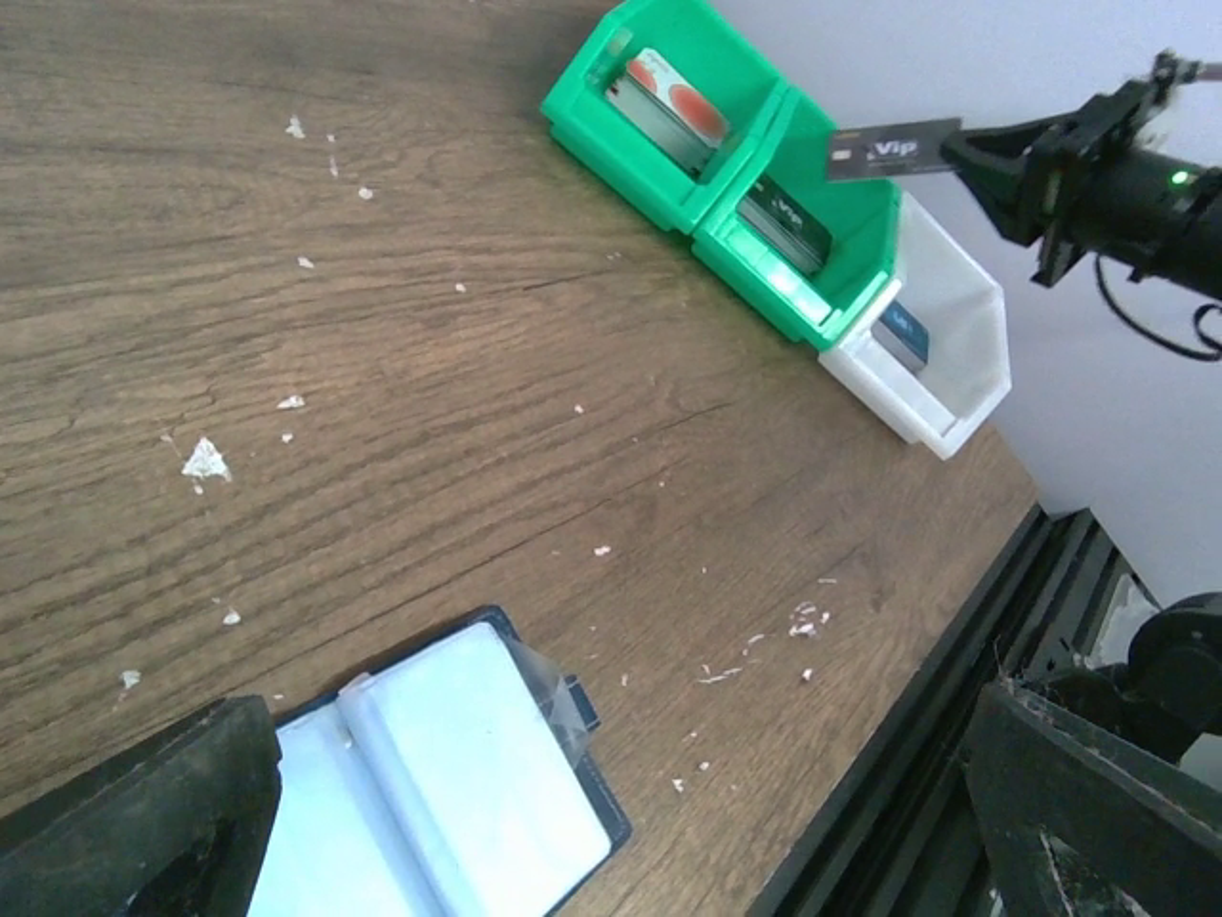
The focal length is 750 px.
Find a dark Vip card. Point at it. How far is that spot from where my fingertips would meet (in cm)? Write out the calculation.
Where the fingertips would meet: pixel (623, 737), depth: about 9.5 cm
Dark Vip card: pixel (884, 151), depth: about 49.3 cm
Forward = object depth - fingertip depth = 49.3 - 9.5 = 39.8 cm
Right of the fingertips: about 17.6 cm
Down from the fingertips: about -24.2 cm
Total distance = sqrt(forward^2 + right^2 + down^2) = sqrt(39.8^2 + 17.6^2 + (-24.2)^2) = 49.8 cm
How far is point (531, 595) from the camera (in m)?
0.316
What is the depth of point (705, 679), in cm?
34.7
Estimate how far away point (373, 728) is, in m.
0.242
